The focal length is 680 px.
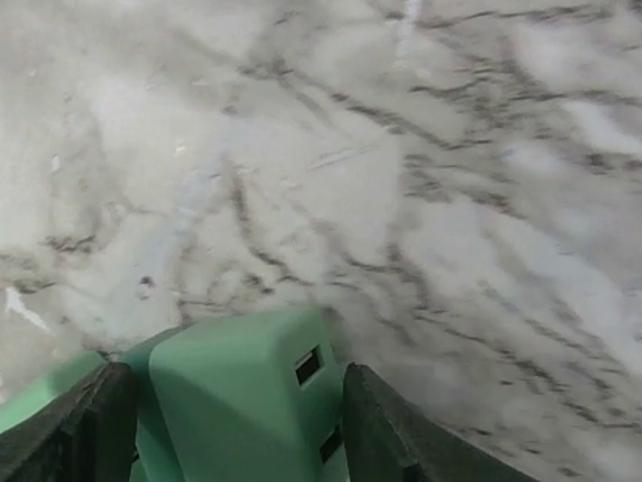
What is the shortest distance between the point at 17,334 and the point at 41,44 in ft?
0.267

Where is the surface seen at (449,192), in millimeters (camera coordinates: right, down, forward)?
(27, -10, 147)

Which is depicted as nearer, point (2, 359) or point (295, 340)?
point (295, 340)

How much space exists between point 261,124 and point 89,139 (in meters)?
0.047

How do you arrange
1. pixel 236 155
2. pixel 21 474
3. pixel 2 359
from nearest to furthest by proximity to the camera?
1. pixel 21 474
2. pixel 236 155
3. pixel 2 359

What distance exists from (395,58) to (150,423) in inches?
3.71

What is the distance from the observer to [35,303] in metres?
0.185

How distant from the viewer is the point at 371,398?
117 millimetres

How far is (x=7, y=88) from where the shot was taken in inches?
6.86

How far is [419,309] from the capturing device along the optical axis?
0.153 metres

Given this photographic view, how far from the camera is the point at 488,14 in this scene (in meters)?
0.139

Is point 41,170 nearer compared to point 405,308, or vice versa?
point 405,308

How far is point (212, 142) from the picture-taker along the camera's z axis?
0.526 feet

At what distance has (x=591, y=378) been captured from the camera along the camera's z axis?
14.6 centimetres

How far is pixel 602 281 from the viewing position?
142 millimetres

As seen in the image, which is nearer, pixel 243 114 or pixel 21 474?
pixel 21 474

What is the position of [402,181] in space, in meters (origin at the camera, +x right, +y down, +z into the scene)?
(0.017, -0.013, 0.149)

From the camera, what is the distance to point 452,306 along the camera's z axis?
15.1 cm

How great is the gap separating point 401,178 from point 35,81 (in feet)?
0.320

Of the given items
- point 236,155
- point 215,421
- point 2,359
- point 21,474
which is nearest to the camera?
point 21,474

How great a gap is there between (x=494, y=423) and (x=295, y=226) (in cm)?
6.3

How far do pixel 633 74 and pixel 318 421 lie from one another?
0.296 ft

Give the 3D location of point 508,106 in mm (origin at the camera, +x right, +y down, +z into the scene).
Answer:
(37, -26, 141)
